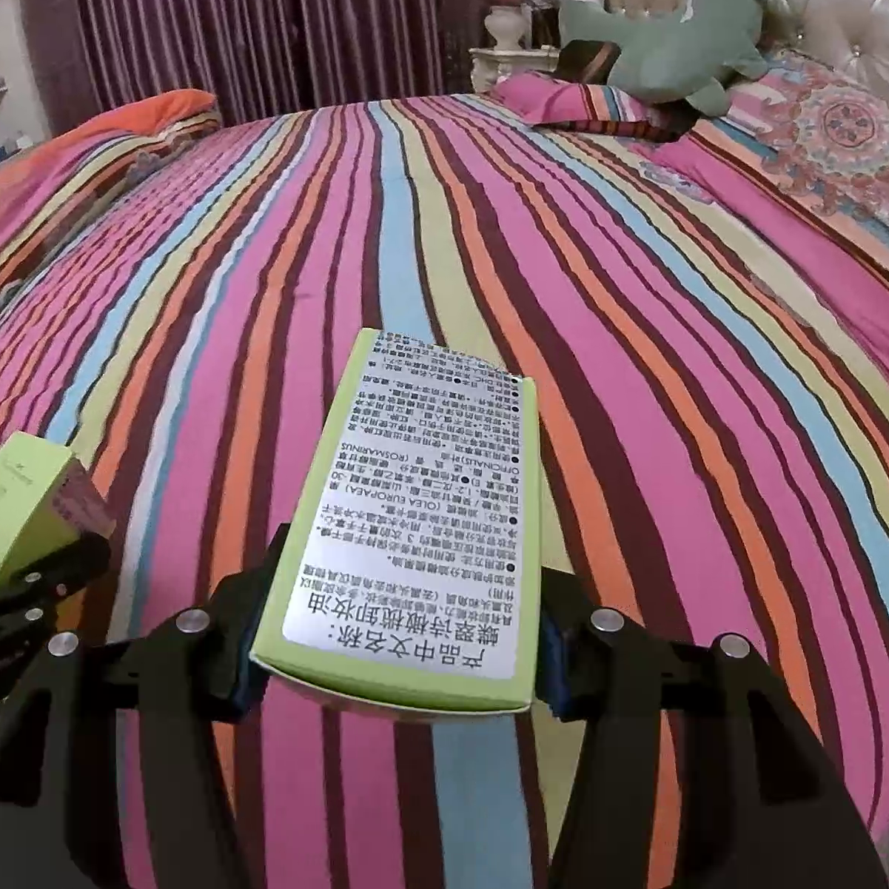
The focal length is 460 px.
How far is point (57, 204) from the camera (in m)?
0.551
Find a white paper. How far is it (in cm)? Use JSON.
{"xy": [415, 556], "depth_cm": 8.3}
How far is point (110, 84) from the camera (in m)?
1.781
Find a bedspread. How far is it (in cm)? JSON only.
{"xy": [740, 472], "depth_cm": 19.6}
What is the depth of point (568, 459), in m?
0.217
